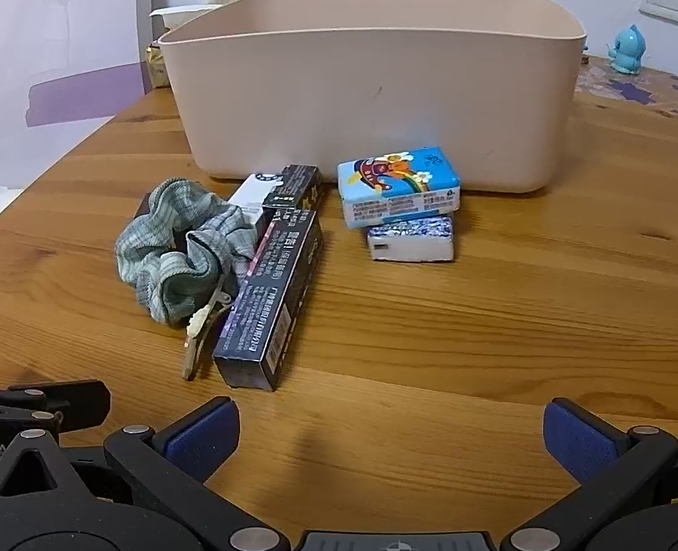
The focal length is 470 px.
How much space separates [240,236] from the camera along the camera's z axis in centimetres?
27.0

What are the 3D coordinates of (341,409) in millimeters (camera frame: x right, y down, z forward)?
(0, 59, 206)

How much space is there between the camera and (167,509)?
6.5cm

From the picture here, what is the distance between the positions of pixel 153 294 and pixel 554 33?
0.363m

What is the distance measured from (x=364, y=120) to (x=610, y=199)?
18.9cm

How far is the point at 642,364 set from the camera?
200 mm

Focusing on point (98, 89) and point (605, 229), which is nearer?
point (605, 229)

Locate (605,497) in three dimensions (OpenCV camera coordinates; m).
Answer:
(0.041, 0.035, 0.060)

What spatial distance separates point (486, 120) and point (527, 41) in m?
0.058

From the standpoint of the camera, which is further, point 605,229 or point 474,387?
point 605,229

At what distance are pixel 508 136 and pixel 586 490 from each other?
10.00 inches

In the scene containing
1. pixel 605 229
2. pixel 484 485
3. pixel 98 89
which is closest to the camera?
pixel 484 485

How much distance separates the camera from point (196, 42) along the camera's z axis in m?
0.272

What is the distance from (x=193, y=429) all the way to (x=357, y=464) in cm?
10.0

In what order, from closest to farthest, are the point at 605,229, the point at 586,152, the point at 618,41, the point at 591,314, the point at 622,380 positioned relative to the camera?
1. the point at 622,380
2. the point at 591,314
3. the point at 605,229
4. the point at 586,152
5. the point at 618,41

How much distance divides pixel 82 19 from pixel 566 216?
87.8cm

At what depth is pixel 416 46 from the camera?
245 mm

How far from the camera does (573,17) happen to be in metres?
0.284

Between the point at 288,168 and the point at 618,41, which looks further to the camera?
the point at 618,41

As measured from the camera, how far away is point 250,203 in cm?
31.0

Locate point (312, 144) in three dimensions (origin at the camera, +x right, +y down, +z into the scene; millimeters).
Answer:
(-19, -87, 311)

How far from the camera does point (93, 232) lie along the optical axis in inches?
13.35

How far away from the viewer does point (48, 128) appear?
2.791ft
